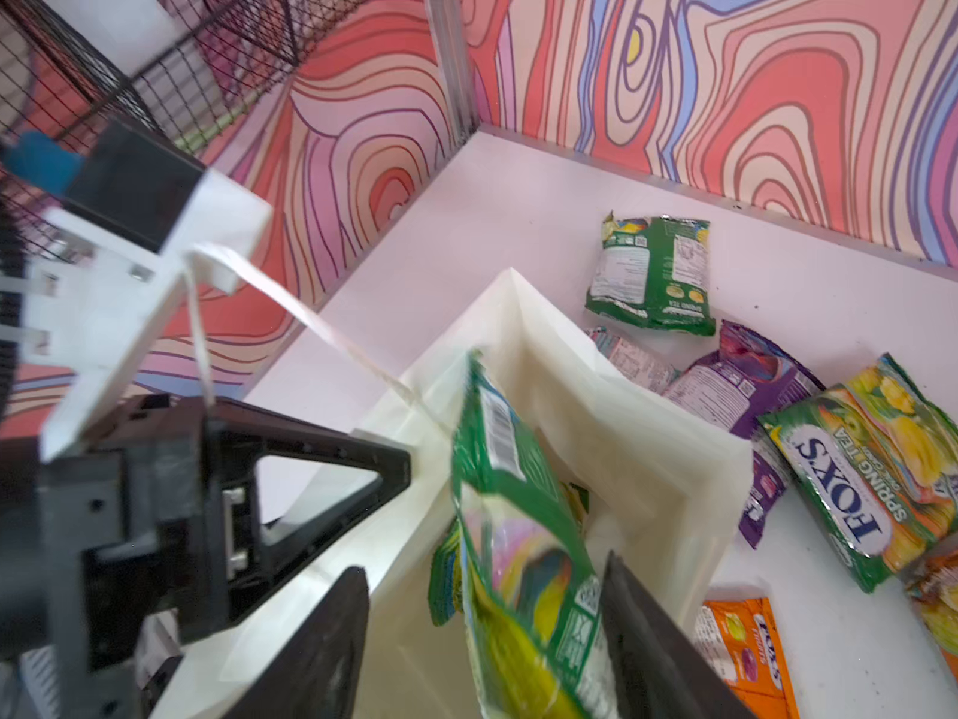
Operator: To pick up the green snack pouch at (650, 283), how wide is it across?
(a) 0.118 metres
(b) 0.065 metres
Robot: a
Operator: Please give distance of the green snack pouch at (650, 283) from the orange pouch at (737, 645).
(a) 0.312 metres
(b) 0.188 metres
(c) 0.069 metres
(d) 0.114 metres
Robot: a
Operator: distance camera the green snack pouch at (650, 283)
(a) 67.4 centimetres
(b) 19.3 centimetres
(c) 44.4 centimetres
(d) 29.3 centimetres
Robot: c
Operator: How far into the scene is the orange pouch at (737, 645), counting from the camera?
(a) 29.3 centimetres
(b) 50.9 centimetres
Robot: a
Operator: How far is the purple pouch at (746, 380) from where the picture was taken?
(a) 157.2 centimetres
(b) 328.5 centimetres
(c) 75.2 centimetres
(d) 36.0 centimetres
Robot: d
